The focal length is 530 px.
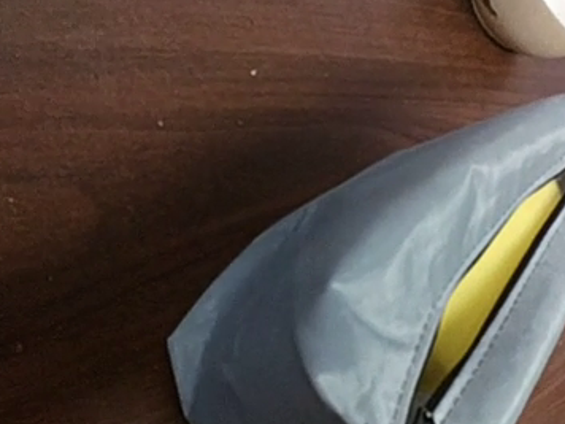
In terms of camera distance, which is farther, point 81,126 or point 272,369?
point 81,126

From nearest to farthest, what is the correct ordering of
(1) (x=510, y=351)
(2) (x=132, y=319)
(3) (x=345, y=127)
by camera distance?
(1) (x=510, y=351) < (2) (x=132, y=319) < (3) (x=345, y=127)

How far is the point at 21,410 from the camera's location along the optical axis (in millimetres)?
147

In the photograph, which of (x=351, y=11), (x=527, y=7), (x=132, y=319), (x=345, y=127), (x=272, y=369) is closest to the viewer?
(x=272, y=369)

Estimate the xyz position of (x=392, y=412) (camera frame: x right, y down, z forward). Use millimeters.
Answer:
(21, 40, 100)

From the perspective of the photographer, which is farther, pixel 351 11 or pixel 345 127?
pixel 351 11

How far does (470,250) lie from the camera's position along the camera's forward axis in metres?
0.144

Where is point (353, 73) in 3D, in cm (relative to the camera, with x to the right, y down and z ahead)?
(3.6, -7.3, 27.5)

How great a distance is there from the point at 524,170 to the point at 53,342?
0.164 meters

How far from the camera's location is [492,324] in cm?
13.9

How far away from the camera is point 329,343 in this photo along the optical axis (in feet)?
0.341

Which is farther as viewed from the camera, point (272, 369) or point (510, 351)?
point (510, 351)

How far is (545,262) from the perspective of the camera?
0.527 ft

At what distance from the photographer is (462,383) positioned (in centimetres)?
12.4

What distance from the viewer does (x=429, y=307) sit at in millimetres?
122

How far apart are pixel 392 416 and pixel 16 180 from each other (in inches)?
5.65

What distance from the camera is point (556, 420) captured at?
0.276 m

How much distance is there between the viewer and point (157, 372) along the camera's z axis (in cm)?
17.4

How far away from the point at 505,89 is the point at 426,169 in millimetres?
259

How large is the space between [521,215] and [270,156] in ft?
0.357

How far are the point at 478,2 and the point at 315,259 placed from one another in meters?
0.323

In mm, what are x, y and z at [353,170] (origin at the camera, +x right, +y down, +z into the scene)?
(33, -20, 251)

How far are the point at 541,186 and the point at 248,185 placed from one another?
0.114 meters
